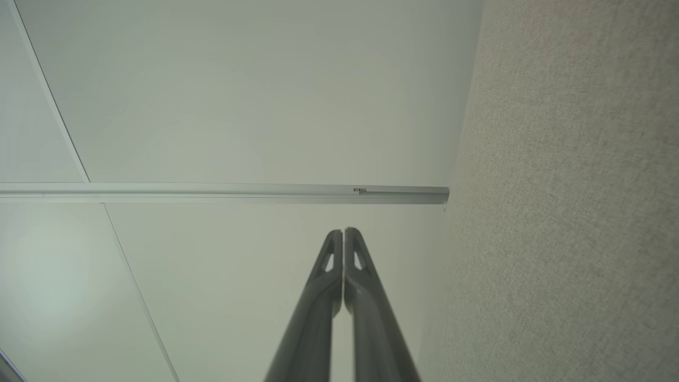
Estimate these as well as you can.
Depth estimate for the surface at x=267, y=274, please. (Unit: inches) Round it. Around 27 in.
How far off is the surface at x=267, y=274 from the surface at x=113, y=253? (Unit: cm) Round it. Somewhere around 42 cm.
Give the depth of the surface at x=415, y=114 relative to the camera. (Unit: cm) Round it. That's 51 cm.
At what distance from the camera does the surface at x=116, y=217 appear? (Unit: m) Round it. Depth: 0.65 m.
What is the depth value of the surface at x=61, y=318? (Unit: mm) Depth: 742 mm.
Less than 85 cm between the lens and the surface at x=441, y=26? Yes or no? Yes
